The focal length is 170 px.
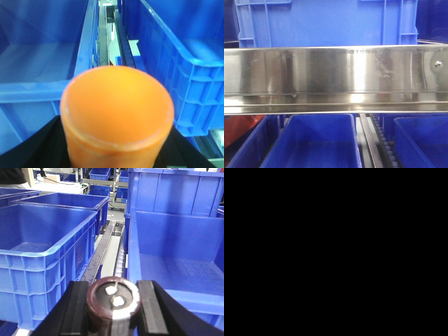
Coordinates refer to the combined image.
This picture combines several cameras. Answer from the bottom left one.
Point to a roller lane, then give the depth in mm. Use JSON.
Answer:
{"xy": [120, 255], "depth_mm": 733}

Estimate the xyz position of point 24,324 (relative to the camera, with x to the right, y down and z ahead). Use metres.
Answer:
(-0.168, 0.150, 0.334)

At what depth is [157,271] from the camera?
57.3 cm

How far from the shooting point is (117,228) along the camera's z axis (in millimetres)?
1164

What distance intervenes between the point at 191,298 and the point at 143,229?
453 mm

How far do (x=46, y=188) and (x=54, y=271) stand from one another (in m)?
1.704

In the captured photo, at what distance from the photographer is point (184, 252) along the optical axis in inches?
25.43

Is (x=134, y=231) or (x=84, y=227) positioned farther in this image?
(x=84, y=227)

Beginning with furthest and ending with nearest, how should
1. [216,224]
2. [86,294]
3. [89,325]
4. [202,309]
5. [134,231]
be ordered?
1. [216,224]
2. [134,231]
3. [202,309]
4. [86,294]
5. [89,325]

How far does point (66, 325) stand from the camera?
71 millimetres

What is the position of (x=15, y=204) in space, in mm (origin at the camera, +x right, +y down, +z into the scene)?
(-370, -159, 667)

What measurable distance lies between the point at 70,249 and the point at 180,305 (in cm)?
33.3

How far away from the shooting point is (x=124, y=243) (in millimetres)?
785

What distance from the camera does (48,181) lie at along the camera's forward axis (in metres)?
2.031

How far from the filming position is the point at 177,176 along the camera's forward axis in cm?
58.7

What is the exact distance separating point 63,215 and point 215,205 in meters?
0.546

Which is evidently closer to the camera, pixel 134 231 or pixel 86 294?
pixel 86 294

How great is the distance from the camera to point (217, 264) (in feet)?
2.018

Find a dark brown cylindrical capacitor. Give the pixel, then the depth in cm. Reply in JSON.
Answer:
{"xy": [114, 302], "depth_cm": 8.0}
